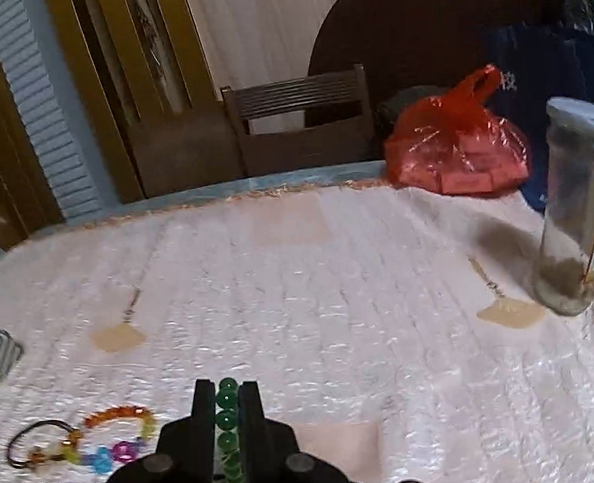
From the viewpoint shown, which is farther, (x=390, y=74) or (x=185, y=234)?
(x=390, y=74)

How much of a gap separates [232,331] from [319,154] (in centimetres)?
74.0

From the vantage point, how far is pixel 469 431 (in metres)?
0.197

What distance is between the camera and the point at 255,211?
0.541m

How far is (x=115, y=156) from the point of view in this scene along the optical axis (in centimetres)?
110.6

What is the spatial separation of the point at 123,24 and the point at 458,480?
1.248 metres

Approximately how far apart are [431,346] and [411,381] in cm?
4.0

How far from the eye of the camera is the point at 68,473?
0.624 ft

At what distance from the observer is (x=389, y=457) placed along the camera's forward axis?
0.191 metres

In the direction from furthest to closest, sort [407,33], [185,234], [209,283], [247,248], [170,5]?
1. [407,33]
2. [170,5]
3. [185,234]
4. [247,248]
5. [209,283]

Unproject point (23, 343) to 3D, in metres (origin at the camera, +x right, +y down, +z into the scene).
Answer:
(-0.330, 0.117, 0.341)

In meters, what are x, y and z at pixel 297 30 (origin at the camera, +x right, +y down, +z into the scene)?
(0.035, -0.679, 1.037)

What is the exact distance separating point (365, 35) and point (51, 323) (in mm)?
1096

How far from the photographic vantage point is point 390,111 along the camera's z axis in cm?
78.0

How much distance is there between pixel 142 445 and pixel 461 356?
251 millimetres

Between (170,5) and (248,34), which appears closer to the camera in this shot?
(170,5)

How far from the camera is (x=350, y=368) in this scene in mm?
263

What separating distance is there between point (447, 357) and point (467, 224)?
0.208 meters

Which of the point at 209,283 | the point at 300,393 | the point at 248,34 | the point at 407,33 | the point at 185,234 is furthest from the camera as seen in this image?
the point at 248,34

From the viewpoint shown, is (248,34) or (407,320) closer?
(407,320)

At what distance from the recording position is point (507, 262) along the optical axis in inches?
13.45

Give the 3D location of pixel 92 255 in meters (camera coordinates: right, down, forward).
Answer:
(-0.323, 0.016, 0.518)

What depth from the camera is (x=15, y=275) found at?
524mm
